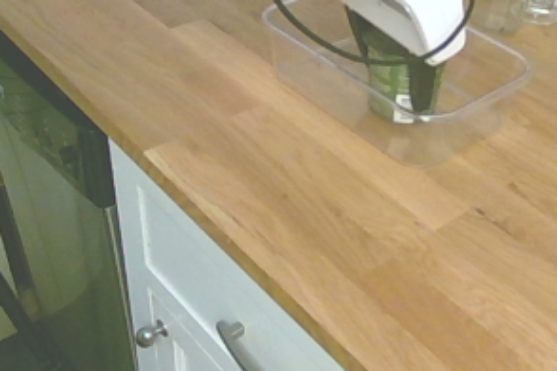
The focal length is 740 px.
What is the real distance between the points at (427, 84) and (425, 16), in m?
0.125
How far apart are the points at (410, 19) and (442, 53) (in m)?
0.040
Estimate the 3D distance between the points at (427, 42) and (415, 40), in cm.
2.4
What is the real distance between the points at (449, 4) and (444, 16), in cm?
1.0
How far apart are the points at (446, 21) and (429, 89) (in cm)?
12.2
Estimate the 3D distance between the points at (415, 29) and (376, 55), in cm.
14.8
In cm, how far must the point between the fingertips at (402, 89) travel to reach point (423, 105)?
4.3
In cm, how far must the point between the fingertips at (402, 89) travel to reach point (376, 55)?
4.6
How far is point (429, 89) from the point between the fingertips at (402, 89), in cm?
5.2
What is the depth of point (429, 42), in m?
0.621
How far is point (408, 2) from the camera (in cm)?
60.4
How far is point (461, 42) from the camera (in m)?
0.638
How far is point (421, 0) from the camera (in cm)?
60.0
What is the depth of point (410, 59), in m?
0.693
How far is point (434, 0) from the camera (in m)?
0.605
